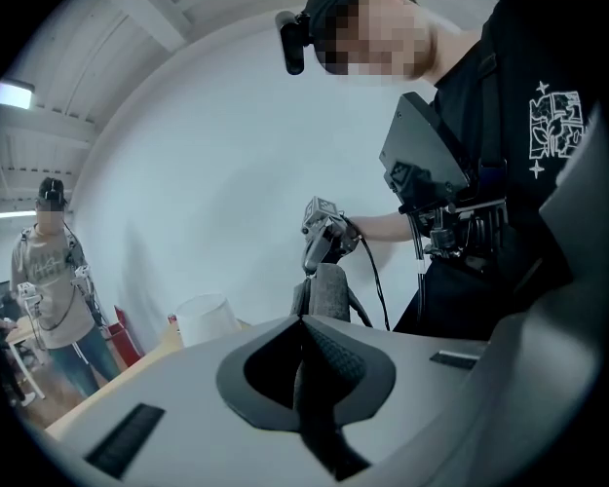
point x=243, y=243 z distance from camera ... 575 millimeters.
point x=174, y=228 z distance from camera ... 600 millimeters.
point x=277, y=276 z distance from camera ... 577 millimeters.
point x=170, y=190 z distance from camera ... 582 millimeters.
point x=397, y=290 z distance from camera ... 540 millimeters.
point x=213, y=142 z distance from camera ... 542 millimeters.
viewer distance to point x=321, y=243 ... 309 millimeters.
